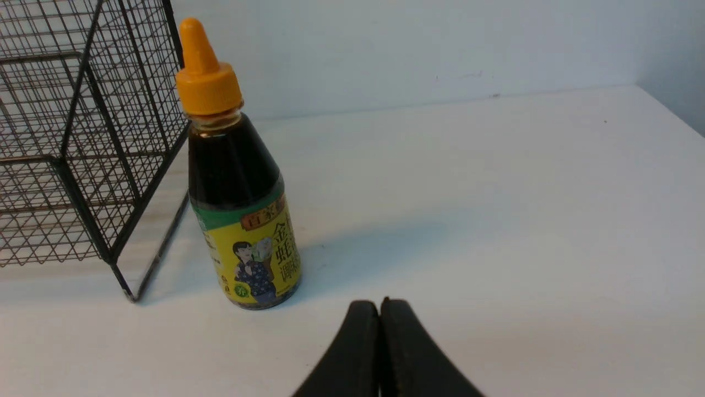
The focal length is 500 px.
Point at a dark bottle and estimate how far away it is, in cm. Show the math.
Pixel: (239, 187)
Opposite edges: (188, 177), (267, 149)
Span in the image = sqrt((267 - 188)**2 + (177 - 149)**2) = 84 px
Physical span ~ 4.7 cm
Depth = focal length * physical span / span in the image = 500 * 4.7 / 84 = 28.0 cm
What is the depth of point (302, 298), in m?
0.342
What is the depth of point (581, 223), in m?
0.385
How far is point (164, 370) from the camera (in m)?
0.299
